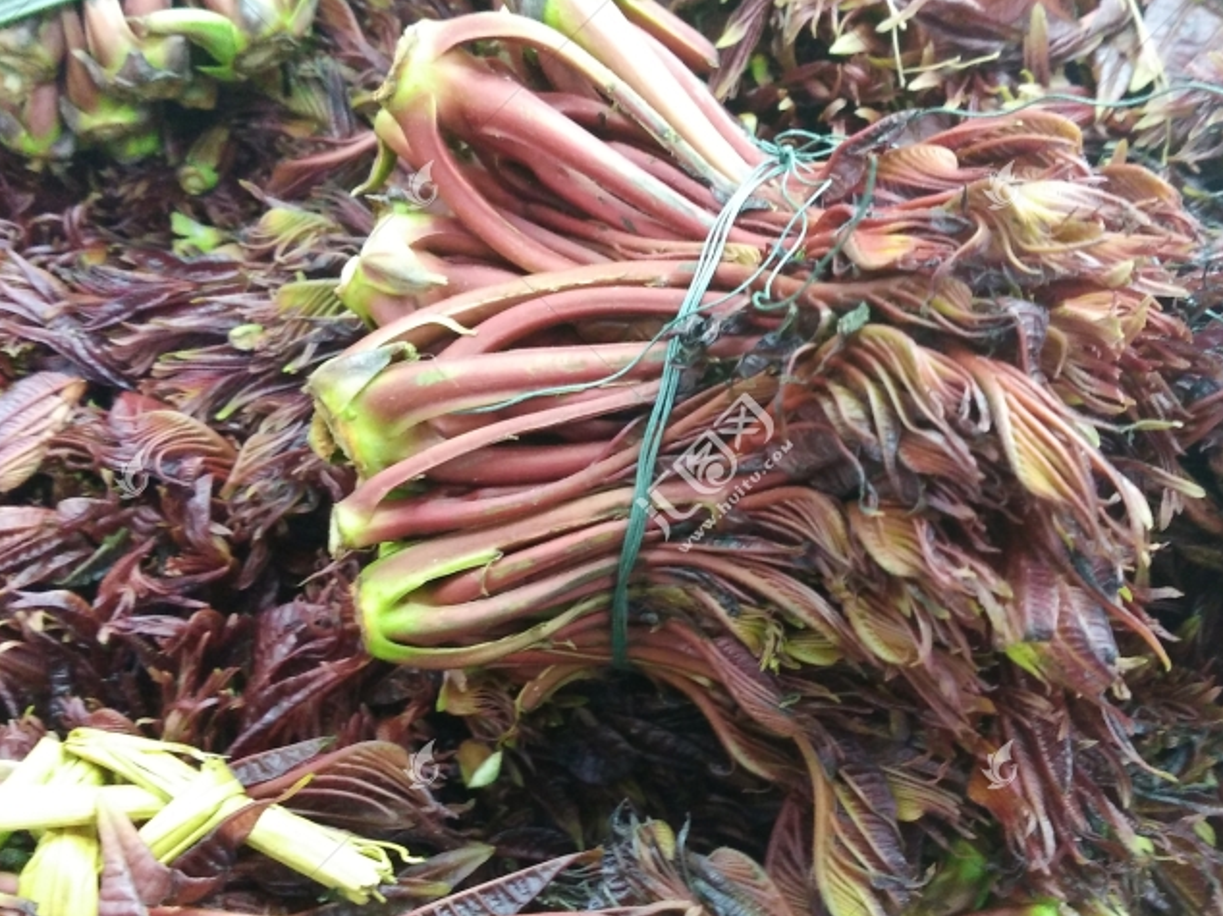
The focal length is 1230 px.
Taking its longest dimension, the green plastic twine at <670, 388> measures about 9.3 cm.
Relative to the camera, the bundle tied with green band at <759, 411> sits at a depth of 20.8 cm.
The range from the camera to the green plastic twine at <670, 388> is 21.3 cm.
